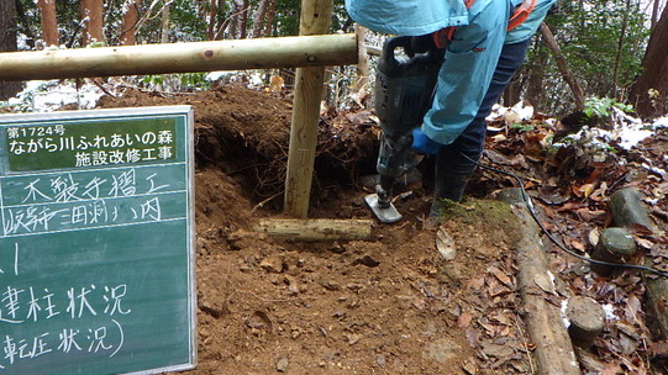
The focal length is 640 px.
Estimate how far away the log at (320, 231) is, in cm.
218.0
